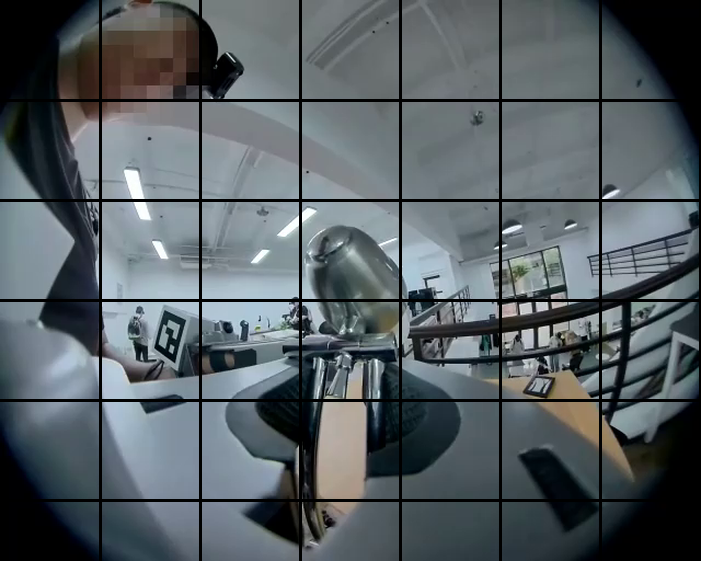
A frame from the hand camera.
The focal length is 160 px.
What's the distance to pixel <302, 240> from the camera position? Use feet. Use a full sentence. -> Seen from the camera, pixel <302, 240> lies at a depth of 19.3 feet.
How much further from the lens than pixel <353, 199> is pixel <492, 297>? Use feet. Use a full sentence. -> The difference in camera distance, pixel <492, 297> minus pixel <353, 199>, is 5.9 feet.
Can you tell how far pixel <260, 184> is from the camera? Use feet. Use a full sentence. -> Measured from the camera, pixel <260, 184> is 9.1 feet away.
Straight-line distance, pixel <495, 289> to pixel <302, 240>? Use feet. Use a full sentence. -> Measured in 3D, the distance from pixel <495, 289> to pixel <302, 240> is 27.2 feet.
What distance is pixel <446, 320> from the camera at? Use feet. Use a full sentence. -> The range from the camera to pixel <446, 320> is 8.1 feet.
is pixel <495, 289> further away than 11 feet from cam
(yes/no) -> yes
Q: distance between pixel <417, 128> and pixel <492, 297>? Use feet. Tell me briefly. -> Straight-line distance, pixel <417, 128> to pixel <492, 297>: 23.5 feet.
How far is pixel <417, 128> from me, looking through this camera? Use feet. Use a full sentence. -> The camera sees pixel <417, 128> at a depth of 6.6 feet.
